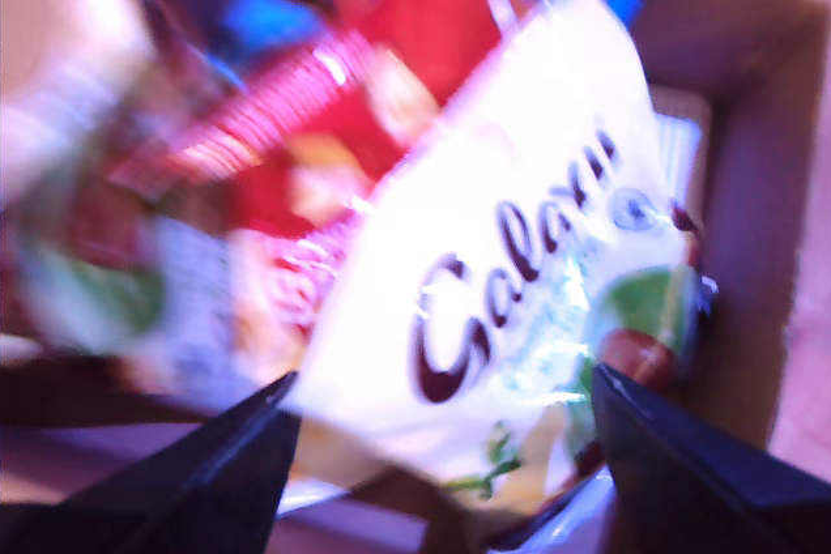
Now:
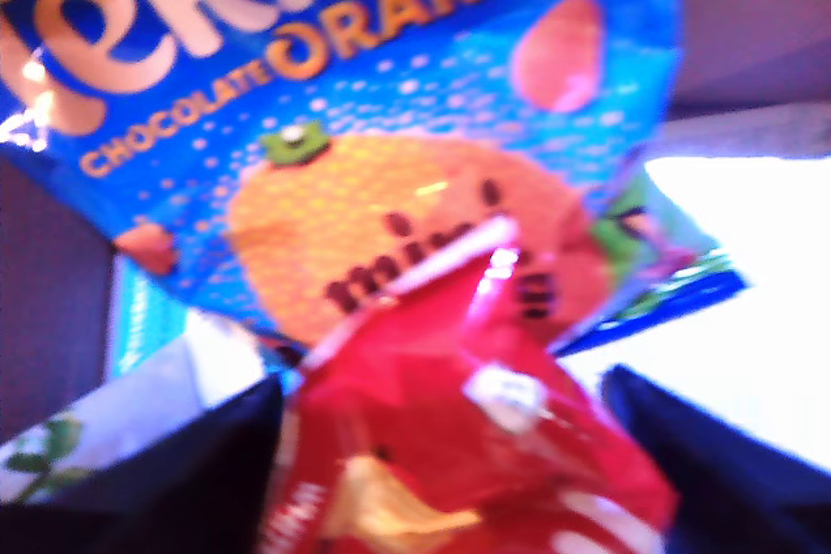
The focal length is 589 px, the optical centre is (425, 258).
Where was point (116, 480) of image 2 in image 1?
on the gripper
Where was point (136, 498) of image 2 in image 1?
on the gripper
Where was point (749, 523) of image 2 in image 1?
on the gripper
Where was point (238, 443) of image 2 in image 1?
on the gripper
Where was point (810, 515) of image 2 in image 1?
on the gripper
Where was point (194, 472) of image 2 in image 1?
on the gripper
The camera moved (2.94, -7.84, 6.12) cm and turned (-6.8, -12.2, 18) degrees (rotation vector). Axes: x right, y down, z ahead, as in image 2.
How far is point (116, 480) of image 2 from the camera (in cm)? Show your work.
In image 1: it moves with the camera, so can't triangulate
Depth by eye ≈ 8.6 cm
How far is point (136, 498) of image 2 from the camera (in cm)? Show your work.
In image 1: it moves with the camera, so can't triangulate
Depth by eye ≈ 8.2 cm
